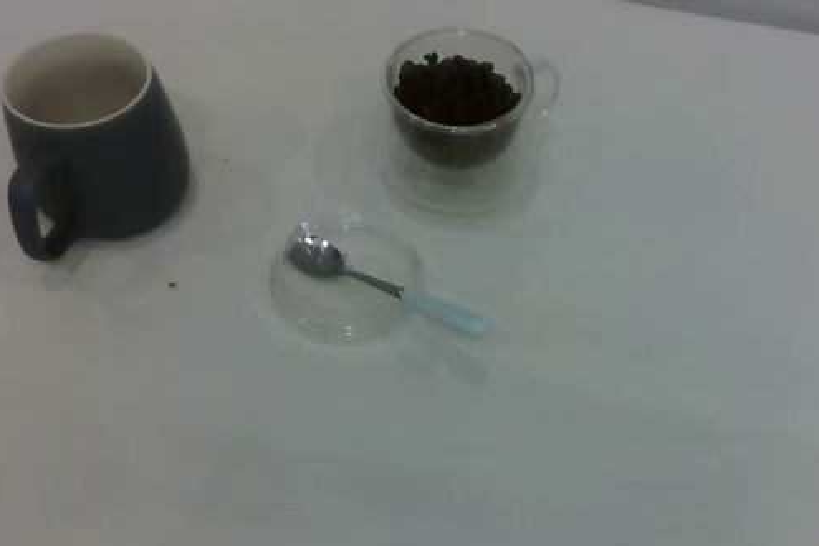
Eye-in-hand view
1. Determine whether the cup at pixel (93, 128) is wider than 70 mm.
Yes.
